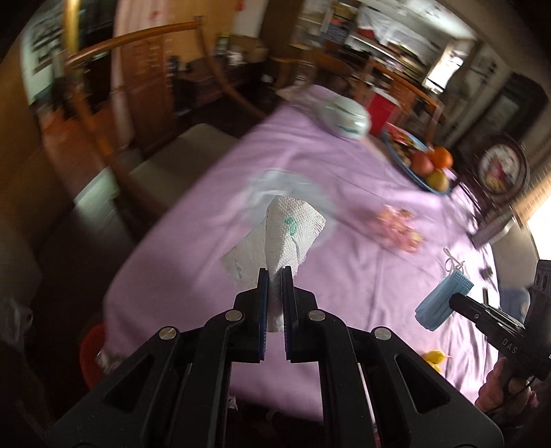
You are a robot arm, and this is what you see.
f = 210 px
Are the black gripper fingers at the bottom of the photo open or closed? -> Nearly closed, with a small gap
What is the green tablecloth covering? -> The tablecloth is purple, not green; it covers a table.
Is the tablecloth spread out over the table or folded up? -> Spread out over the table
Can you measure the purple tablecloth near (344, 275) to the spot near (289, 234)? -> roughly 0.214m
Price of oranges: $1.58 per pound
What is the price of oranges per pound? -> Oranges cost $1.58 per pound.
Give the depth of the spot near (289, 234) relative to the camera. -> roughly 0.127m
